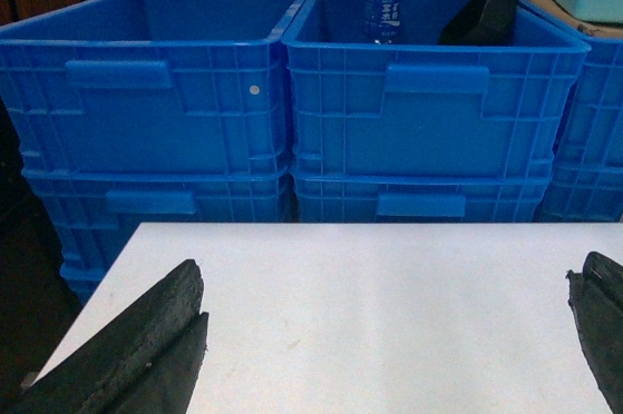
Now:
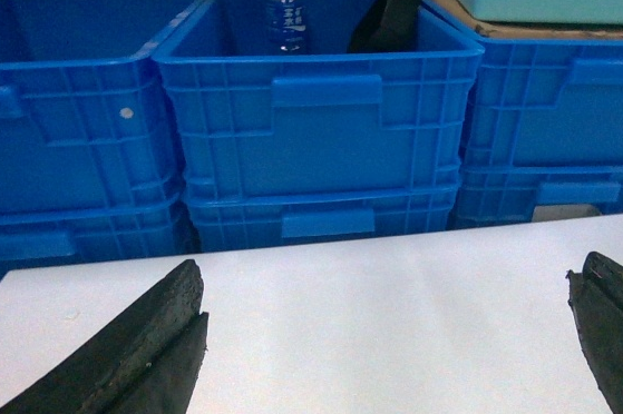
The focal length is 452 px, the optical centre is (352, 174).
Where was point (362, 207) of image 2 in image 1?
[454, 193]
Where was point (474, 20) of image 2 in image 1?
[575, 20]
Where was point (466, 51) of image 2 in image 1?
[573, 48]
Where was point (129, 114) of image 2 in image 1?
[256, 91]
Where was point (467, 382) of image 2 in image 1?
[558, 359]
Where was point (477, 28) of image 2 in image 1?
[580, 27]
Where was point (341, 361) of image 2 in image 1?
[437, 327]
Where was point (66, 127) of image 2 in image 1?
[203, 99]
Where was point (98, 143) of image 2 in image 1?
[228, 115]
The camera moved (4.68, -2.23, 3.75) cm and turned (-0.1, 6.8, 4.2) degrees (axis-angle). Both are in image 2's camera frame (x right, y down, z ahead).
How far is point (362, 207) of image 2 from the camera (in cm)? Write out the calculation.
In image 1: (454, 193)
Lens distortion: small
Corrected for the turn = (454, 193) rotated by (0.1, -6.8, -4.2) degrees = (400, 186)
Shift in x = 400 - 362 = 38 px
Pixels from centre = 400 - 352 = 48 px
Depth = (focal length * move right - pixels from centre * move ahead) / shift = (452 * 4.68 - 48 * 3.75) / 38 = (2115.36 - 180) / 38 = 1935.36 / 38 = 50.9 cm
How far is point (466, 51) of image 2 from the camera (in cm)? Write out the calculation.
In image 1: (573, 48)
Lens distortion: small
Corrected for the turn = (573, 48) rotated by (0.1, -6.8, -4.2) degrees = (501, 40)
Shift in x = 501 - 466 = 35 px
Pixels from centre = 501 - 352 = 149 px
Depth = (focal length * move right - pixels from centre * move ahead) / shift = (452 * 4.68 - 149 * 3.75) / 35 = (2115.36 - 558.75) / 35 = 1556.61 / 35 = 44.5 cm
